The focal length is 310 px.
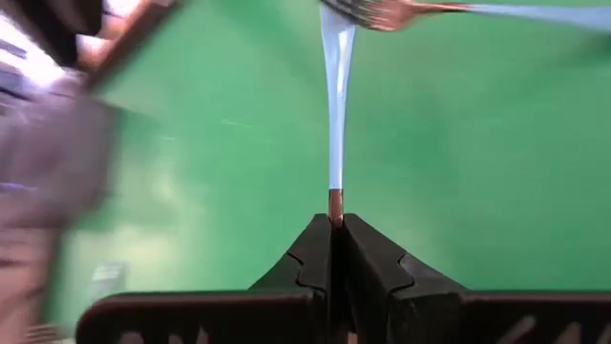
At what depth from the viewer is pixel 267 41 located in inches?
11.38

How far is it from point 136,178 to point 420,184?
0.321 m

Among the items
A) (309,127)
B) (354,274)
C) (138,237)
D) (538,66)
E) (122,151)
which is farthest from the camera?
(122,151)

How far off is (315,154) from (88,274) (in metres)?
0.321

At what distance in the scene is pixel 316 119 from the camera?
22.9 centimetres

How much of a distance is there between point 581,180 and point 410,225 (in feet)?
0.252

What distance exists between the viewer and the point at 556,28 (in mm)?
157

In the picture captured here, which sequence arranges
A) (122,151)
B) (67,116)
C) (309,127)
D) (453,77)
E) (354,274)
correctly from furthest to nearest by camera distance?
(67,116)
(122,151)
(309,127)
(453,77)
(354,274)

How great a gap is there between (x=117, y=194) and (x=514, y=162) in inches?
15.70

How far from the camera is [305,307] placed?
0.035 meters

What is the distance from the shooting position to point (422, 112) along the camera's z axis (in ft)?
0.606

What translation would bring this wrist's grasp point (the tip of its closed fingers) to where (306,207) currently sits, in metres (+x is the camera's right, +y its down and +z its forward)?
(-0.011, 0.003, 0.102)

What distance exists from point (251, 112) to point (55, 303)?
1.172 feet

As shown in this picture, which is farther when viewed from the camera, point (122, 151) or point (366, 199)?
point (122, 151)

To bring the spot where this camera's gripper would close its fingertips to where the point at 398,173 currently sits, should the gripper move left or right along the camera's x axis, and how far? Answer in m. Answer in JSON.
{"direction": "right", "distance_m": 0.043}

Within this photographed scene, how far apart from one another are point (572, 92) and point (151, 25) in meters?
0.508

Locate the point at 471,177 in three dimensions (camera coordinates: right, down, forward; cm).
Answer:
(8.4, 0.1, 15.9)

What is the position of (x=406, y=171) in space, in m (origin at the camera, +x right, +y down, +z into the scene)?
(0.057, -0.002, 0.180)

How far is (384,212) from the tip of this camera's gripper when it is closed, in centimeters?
7.8

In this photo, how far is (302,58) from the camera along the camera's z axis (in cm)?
25.6

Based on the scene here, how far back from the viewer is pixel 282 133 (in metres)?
0.245

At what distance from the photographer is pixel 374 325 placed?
69 mm

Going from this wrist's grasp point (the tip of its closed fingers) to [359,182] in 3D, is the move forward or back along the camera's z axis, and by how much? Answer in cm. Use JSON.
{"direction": "forward", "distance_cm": 8.5}

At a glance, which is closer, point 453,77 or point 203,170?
point 453,77

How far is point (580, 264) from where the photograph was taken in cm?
12.6

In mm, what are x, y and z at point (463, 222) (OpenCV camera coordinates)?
(78, 24, 155)

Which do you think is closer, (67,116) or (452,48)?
(452,48)
